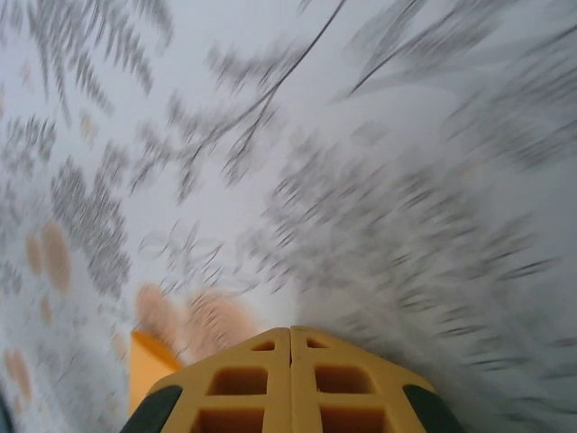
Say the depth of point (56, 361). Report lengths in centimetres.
The z-distance from the camera to point (56, 361) is 23.5 centimetres.
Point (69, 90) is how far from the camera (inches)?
In this image, the depth of point (69, 90) is roughly 6.4 inches.
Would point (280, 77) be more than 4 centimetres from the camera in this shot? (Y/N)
Y
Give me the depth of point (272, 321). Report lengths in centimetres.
Measured from the camera, point (272, 321) is 10.1 centimetres away.
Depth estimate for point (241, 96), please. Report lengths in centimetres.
Point (241, 96) lies at roughly 9.6 centimetres from the camera.
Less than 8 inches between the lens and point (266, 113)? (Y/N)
Y
